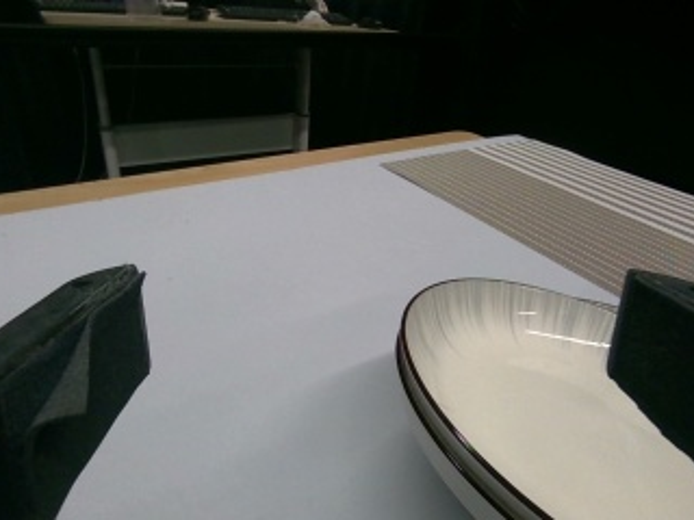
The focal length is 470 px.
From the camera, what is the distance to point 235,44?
1.140m

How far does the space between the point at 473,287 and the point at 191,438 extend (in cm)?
16.6

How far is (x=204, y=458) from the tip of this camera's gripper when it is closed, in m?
0.144

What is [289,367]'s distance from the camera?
0.861 feet

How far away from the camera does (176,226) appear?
0.389 metres

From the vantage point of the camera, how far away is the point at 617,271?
38.9 centimetres

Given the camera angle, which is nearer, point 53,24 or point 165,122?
point 53,24

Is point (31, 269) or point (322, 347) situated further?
point (31, 269)

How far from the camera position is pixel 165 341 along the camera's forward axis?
269 millimetres

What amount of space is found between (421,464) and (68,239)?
308 mm

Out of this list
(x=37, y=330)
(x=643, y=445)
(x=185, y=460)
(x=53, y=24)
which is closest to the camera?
(x=37, y=330)

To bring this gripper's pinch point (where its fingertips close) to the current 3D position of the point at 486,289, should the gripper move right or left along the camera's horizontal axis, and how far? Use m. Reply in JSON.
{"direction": "right", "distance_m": 0.073}

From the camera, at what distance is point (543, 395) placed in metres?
0.251

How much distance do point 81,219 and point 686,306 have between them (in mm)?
416

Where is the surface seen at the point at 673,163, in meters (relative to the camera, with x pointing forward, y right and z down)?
(0.855, 0.581, -0.172)

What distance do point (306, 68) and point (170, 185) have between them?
4.624 ft

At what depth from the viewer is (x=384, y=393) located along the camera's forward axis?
25.4 cm

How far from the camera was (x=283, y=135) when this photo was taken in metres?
1.867

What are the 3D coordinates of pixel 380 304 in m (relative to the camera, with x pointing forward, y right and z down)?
(0.323, 0.023, 0.030)

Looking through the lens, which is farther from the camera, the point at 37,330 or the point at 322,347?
the point at 322,347

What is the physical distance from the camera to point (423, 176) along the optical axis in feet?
1.748

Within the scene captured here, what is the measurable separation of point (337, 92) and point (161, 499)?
184.2cm

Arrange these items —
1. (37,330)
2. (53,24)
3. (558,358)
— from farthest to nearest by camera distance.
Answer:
(53,24) > (558,358) > (37,330)

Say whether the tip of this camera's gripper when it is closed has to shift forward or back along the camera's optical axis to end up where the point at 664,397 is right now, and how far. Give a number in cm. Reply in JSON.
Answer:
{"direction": "back", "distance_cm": 3.3}

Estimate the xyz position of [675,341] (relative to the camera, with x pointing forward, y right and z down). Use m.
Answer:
(0.078, 0.053, 0.013)

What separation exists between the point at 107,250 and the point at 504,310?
284 millimetres

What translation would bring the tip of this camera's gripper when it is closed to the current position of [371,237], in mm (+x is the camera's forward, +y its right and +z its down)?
(293, 15, -26)
